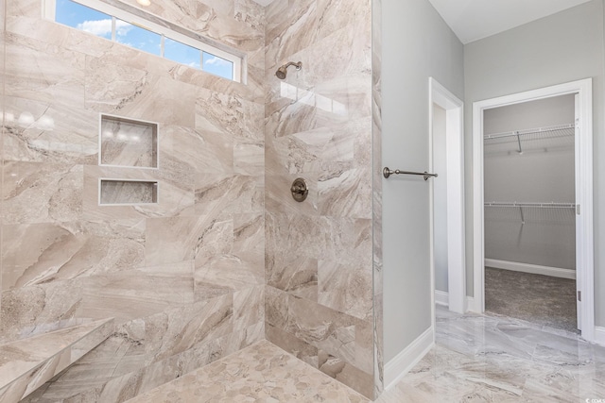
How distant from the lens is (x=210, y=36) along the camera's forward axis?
204 centimetres

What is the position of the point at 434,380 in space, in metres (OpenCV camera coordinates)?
(0.84, 1.15, 1.85)

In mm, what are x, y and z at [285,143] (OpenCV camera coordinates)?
(-126, -439, 2207)

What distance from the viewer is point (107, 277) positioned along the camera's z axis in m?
1.59

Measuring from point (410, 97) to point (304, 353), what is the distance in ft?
6.49

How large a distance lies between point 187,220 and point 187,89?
863 millimetres

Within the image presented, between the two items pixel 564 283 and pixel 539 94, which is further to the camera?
pixel 564 283

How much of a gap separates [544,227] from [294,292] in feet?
13.8

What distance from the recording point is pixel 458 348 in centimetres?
223

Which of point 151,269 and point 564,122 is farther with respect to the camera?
point 564,122

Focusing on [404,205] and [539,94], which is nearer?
[404,205]

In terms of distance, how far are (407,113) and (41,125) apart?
2.12 m

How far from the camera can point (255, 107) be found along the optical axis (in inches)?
91.1

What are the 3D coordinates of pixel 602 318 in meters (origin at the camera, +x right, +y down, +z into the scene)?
(2.36, 0.92, 2.27)

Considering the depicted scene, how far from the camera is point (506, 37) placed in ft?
8.95

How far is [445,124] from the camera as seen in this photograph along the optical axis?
3.00m

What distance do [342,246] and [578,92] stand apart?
7.89 feet

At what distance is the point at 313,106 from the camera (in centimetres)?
202

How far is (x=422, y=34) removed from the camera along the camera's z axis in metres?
2.23

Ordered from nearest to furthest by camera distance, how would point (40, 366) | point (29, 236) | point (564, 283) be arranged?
point (40, 366) < point (29, 236) < point (564, 283)

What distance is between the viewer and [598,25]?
229cm

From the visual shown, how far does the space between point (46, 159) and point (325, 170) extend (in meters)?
1.49

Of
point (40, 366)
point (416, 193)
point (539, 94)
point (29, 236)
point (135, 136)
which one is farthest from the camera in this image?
point (539, 94)
